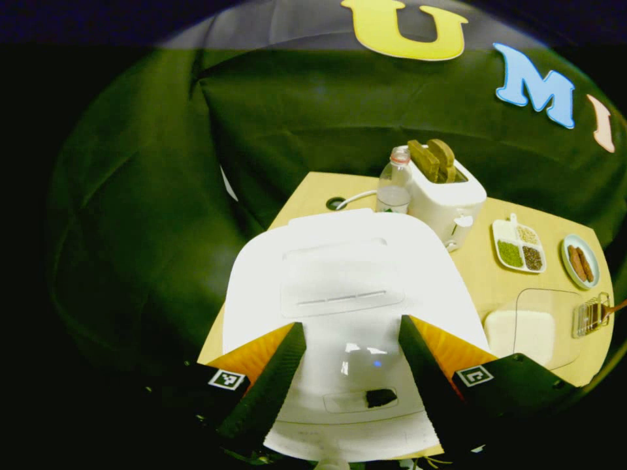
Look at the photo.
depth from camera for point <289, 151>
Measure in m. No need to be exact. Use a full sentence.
In this image, the depth of point <289, 151> is roughly 0.45 meters.

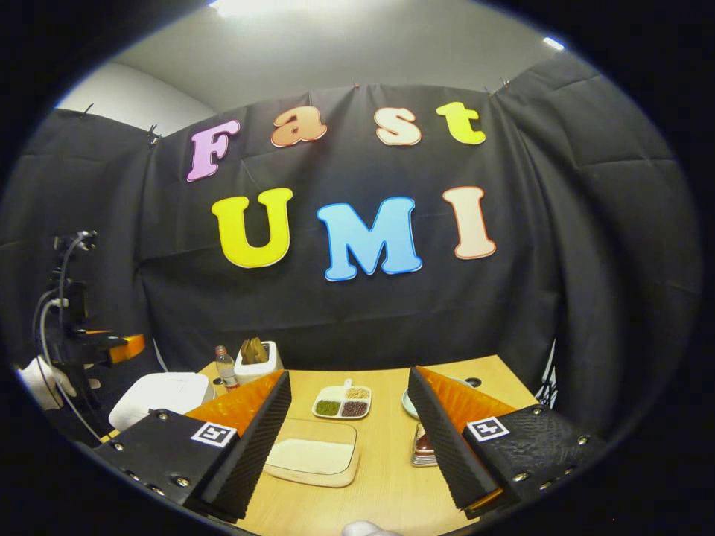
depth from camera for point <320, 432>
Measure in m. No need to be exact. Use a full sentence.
In this image, the depth of point <320, 432> is roughly 0.42 meters.

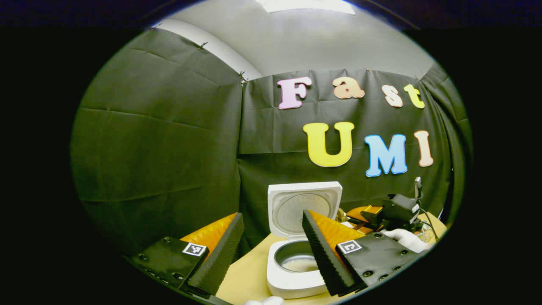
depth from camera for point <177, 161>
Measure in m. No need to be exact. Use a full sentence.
In this image, the depth of point <177, 161> is roughly 0.60 meters.

